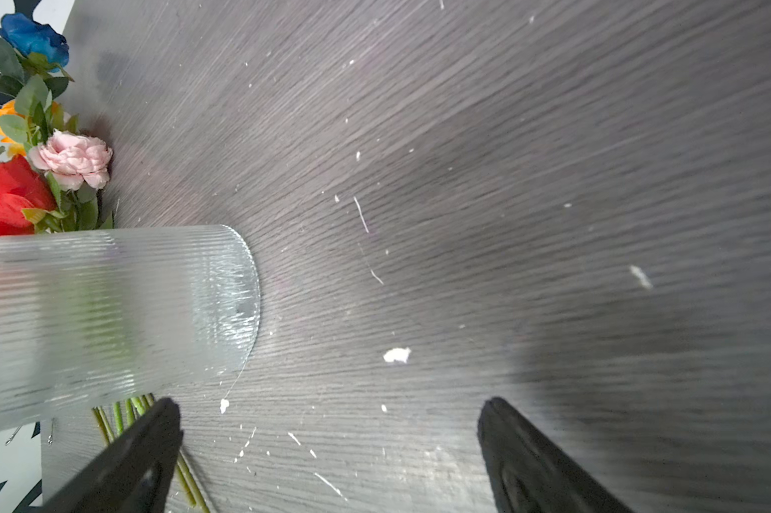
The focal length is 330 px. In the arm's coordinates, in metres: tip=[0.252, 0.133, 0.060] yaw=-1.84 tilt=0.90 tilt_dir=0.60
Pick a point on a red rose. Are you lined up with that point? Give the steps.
Red rose: pixel (12, 187)
Going straight down, the gripper lands at: (418, 367)
Gap right in the image: about -0.349 m
Gap up in the image: about 0.093 m
Image right, in the arm's axes = (cos(yaw), sin(yaw)) = (cos(-1.84), sin(-1.84)) = (-0.266, -0.964)
Image up, in the arm's axes = (-sin(yaw), cos(yaw)) = (0.964, -0.266)
Move = gap right * image right + gap up * image up = -0.349 * (-0.266, -0.964) + 0.093 * (0.964, -0.266) = (0.182, 0.312) m
Goal = tip + move = (0.252, 0.133) + (0.182, 0.312) = (0.434, 0.445) m
Distance to move = sqrt(0.182^2 + 0.312^2) = 0.361 m
Lined up (within 0.02 m)? 0.361 >= 0.02, so no
